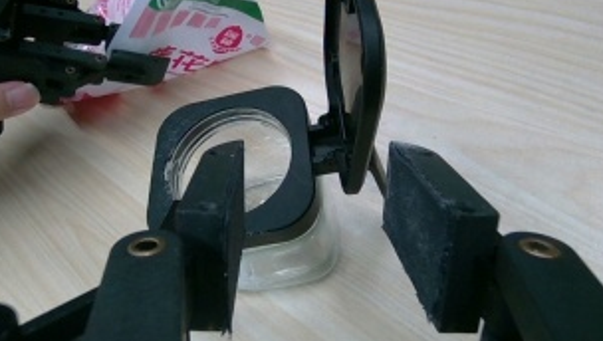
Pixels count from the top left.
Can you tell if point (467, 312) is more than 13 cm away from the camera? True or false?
False.

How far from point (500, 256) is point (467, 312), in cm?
1.3 cm.

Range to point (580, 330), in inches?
2.2 in.

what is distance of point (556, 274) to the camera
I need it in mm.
65 mm.

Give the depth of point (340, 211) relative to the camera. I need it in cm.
25.3 cm.

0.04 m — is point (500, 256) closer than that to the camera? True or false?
False.

